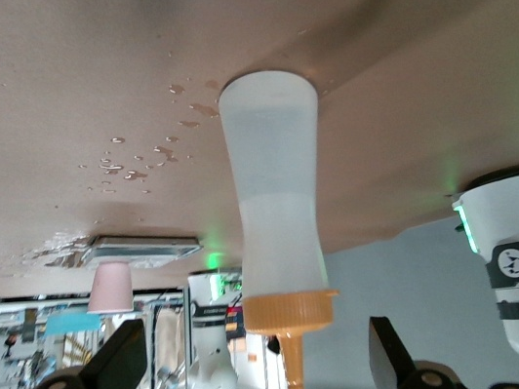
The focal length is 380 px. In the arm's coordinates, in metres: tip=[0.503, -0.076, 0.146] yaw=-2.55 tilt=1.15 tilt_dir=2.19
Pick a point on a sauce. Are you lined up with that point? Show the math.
Sauce: pixel (272, 232)
Where the gripper would land, going straight down: (242, 34)
Offset right in the image ≈ 0.009 m
Offset up in the image ≈ -0.041 m
Image right, in the arm's axes = (cos(yaw), sin(yaw)) = (cos(-2.55), sin(-2.55)) = (-0.830, -0.558)
Image up, in the arm's axes = (-sin(yaw), cos(yaw)) = (0.558, -0.830)
Move = offset right × image right + offset up × image up = 0.009 × (-0.830, -0.558) + (-0.041) × (0.558, -0.830) = (-0.030, 0.029) m
Target = tip + move = (0.503, -0.076) + (-0.030, 0.029) = (0.473, -0.047) m
Length of the move = √((-0.030)² + 0.029²) = 0.042 m
Lined up (within 0.02 m)? 0.042 ≥ 0.02, so no
